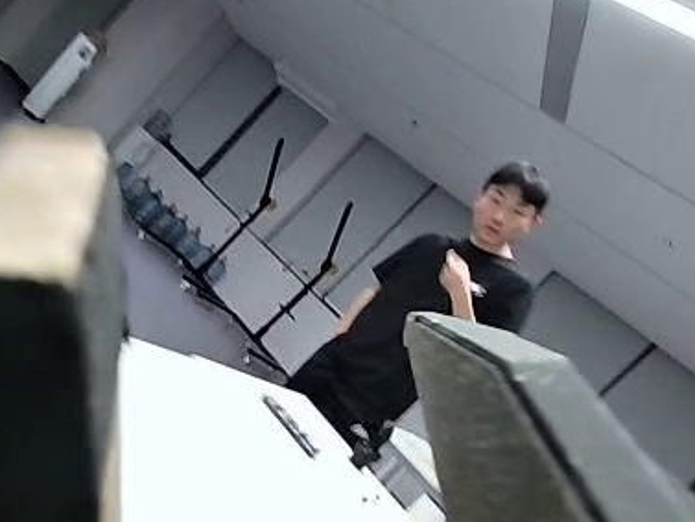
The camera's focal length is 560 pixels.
Prompt: Which is further off, the black-tipped wooden leg at pixel (35,384) or point (192,441)?
A) the black-tipped wooden leg at pixel (35,384)
B) point (192,441)
Response: B)

Prompt: checking depth order, point (56,500) or point (478,342) nearer the camera?
A) point (478,342)
B) point (56,500)
Response: B)

Prompt: Now find how far the black-tipped wooden leg at pixel (35,384) is from point (56,500).
Response: 1.4 cm

Prompt: How much distance separates the camera from point (553,476)?
A) 6.1 cm
B) 3.0 cm
C) 1.5 cm
Response: A)

Prompt: Please report the distance between the lens and point (526,200).
A) 108.4 cm
B) 153.9 cm
Response: B)

